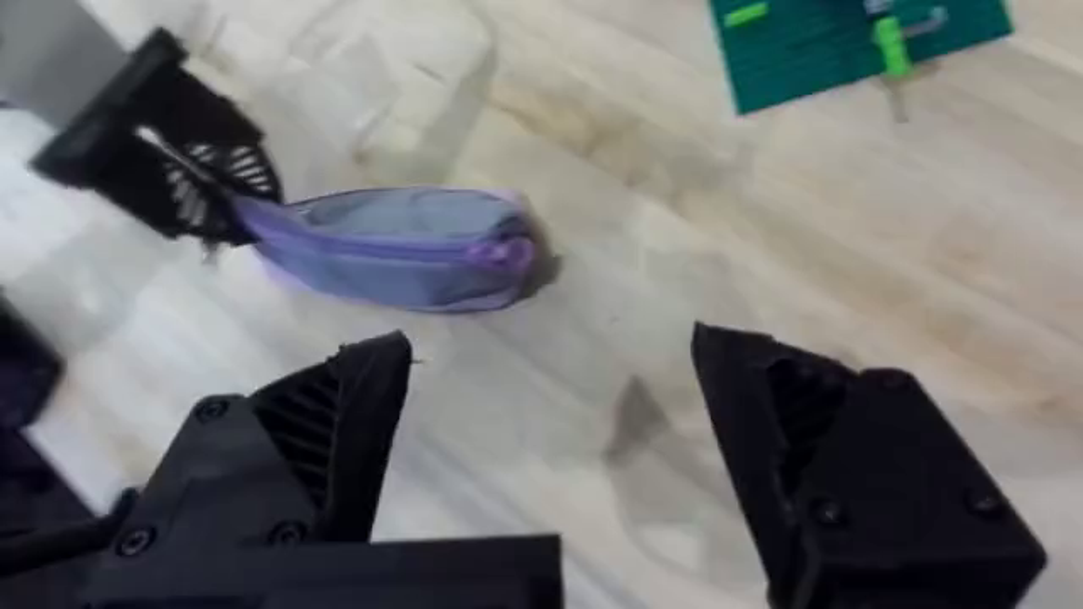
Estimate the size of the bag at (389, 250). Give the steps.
True size ≈ 18.9 cm
Edge pixels: (258, 250), (535, 250)
Size in pixels = 535 - 258 = 277 px
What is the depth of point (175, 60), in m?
0.35
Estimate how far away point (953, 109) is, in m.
0.37
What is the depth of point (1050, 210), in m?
0.35
